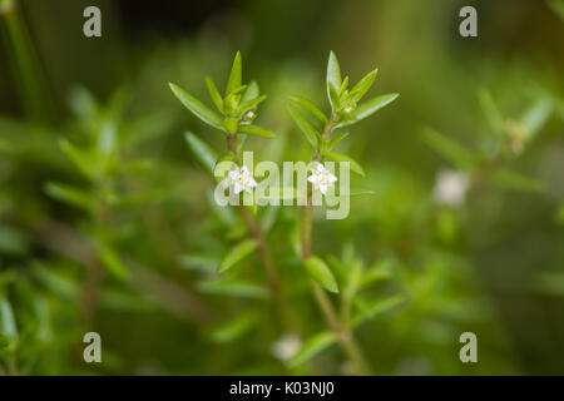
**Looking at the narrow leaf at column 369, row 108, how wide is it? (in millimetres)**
3 mm

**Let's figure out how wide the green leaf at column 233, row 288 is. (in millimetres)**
3 mm

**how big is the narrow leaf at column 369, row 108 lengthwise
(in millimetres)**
14 mm

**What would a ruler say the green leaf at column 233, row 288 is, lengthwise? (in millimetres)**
17 mm

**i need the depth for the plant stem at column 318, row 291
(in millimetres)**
199 mm

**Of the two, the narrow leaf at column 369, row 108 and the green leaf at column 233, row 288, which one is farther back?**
the green leaf

